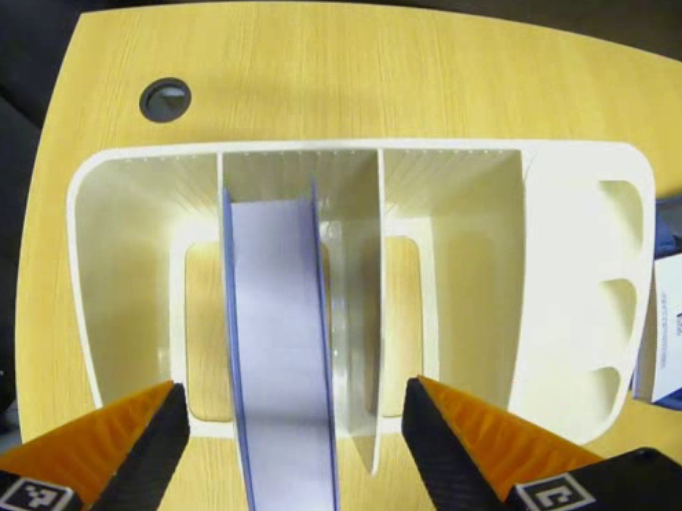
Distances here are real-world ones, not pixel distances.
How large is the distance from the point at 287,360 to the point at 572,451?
97 millimetres

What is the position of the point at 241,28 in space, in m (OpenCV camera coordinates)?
(-0.103, -0.274, 0.398)

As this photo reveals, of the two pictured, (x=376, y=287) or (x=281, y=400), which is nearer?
(x=281, y=400)

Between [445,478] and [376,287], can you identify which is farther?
[376,287]

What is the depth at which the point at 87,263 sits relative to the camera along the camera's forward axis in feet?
0.679

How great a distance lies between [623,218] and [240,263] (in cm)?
22.3

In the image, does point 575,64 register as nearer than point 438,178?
No

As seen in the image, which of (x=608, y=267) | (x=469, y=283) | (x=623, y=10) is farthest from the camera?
(x=623, y=10)

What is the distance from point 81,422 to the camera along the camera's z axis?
10.6cm

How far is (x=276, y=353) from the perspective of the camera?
146 mm

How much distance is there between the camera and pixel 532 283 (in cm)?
21.6

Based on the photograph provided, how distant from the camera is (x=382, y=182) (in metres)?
0.212

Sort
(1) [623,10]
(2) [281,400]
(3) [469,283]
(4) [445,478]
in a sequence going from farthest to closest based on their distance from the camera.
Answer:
(1) [623,10]
(3) [469,283]
(2) [281,400]
(4) [445,478]

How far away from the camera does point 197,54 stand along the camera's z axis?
1.285ft

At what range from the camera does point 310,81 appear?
398 millimetres

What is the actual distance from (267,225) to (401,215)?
0.224m

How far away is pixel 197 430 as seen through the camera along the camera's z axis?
0.343 m

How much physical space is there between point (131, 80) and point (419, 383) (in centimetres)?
42.4

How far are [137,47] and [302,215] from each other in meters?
0.393

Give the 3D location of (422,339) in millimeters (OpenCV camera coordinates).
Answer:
(71, 84, 373)

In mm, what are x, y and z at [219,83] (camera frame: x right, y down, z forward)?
(-119, -193, 390)

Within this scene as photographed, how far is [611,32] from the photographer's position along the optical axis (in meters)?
0.405

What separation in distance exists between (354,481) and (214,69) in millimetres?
474
